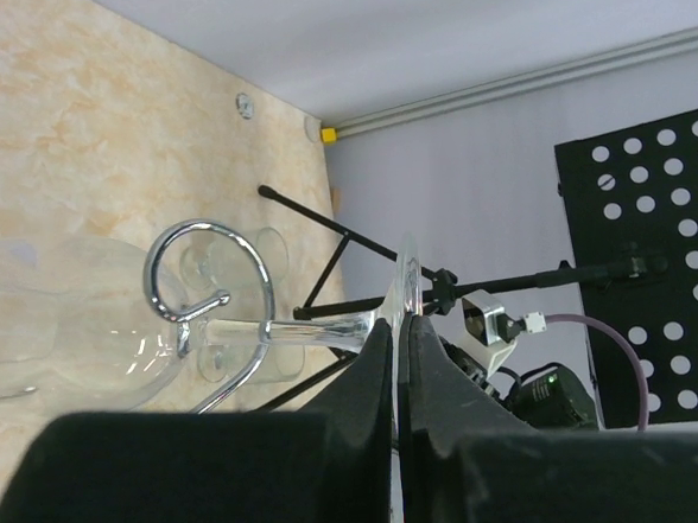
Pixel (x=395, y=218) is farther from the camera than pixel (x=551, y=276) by 39.3 cm.
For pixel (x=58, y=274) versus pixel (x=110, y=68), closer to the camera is pixel (x=58, y=274).
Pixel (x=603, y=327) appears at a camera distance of 65.1 cm.
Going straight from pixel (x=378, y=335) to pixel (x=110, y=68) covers 58.8 cm.
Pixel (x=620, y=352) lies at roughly 64.5 cm from the camera.
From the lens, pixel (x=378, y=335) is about 12.5 cm away.
